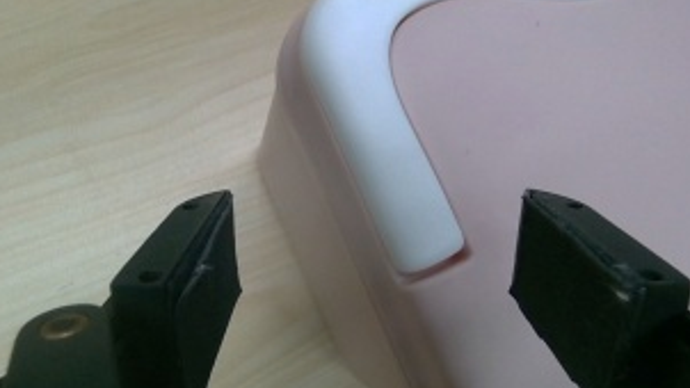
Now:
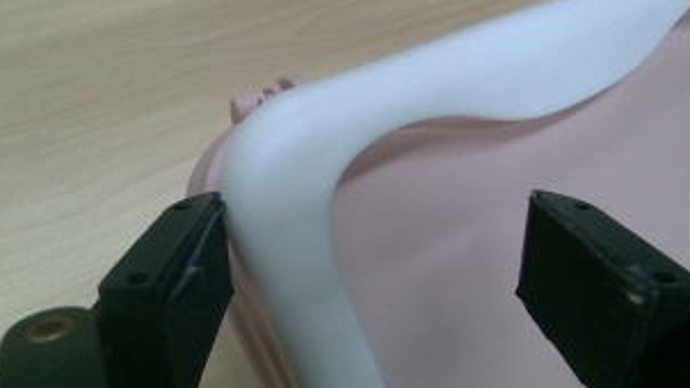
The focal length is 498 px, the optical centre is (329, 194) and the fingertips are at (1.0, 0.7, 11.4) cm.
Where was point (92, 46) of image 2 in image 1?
out of view
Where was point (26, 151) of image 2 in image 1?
[108, 68]
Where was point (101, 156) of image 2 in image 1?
[177, 73]
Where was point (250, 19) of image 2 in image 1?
out of view
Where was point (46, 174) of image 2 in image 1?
[128, 89]
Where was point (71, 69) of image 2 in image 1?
out of view
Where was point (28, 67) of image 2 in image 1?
out of view
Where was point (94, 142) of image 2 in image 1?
[170, 60]
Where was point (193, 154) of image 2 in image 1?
[262, 72]
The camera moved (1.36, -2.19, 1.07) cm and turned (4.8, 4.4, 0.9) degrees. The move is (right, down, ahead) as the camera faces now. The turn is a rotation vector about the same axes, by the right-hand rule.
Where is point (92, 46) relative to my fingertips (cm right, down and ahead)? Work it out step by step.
In image 1: out of view, so can't triangulate
Estimated depth ≈ 26.6 cm
Right of the camera ≈ -12.8 cm
Down from the camera ≈ -8.0 cm
From the fingertips = (right, down, depth) - fingertips = (-12.8, -8.0, 26.6) - (1.0, 0.7, 11.4) = (-13.8, -8.7, 15.2) cm
Between the fingers? no
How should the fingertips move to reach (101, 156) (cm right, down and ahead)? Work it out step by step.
In image 1: (177, 73)
Lens distortion: small
Without the rotation = (177, 73) rotated by (-4.8, -4.4, -0.9) degrees = (135, 116)
Parallax in y = 116 - 156 = -40 px
Pixels from centre = 116 - 194 = -78 px
Depth = (focal length × move down - pixels from centre × move ahead) / parallax = (498 × (-2.19) - (-78) × 1.07) / (-40) = (-1090.62 - (-83.46)) / (-40) = -1007.16 / (-40) = 25.2 cm
Right of the camera = (x - centre x) × depth / focal length = (101 - 329) × 25.2 / 498 = -11.5 cm
Down from the camera = (y - centre y) × depth / focal length = (156 - 194) × 25.2 / 498 = -1.9 cm
From the fingertips = (right, down, depth) - fingertips = (-11.5, -1.9, 25.2) - (1.0, 0.7, 11.4) = (-12.5, -2.6, 13.8) cm
Between the fingers? no
